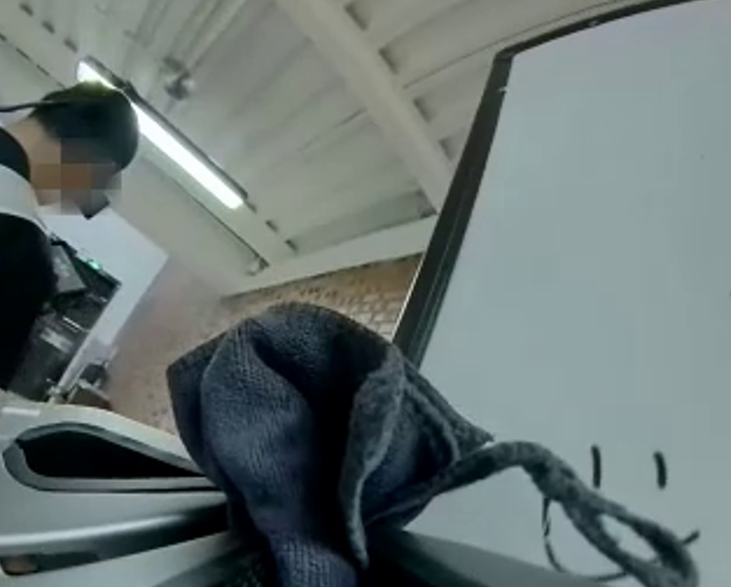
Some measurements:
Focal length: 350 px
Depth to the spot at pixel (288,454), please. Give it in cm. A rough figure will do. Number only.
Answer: 8
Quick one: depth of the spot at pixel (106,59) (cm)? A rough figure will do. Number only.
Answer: 170
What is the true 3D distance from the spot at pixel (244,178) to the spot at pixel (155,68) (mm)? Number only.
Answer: 868
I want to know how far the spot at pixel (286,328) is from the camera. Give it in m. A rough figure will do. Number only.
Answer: 0.10
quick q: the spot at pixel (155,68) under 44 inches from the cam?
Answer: No
